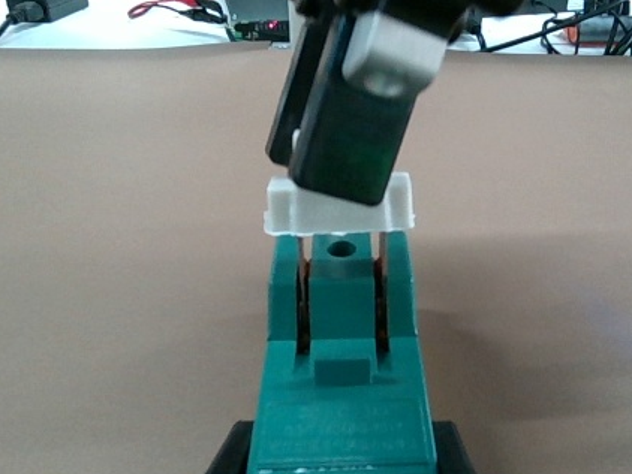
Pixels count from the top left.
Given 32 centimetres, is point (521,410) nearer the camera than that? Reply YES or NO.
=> YES
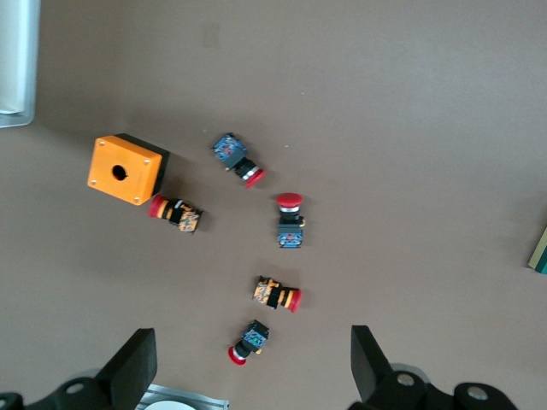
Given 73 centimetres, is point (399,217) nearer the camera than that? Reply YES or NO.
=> YES
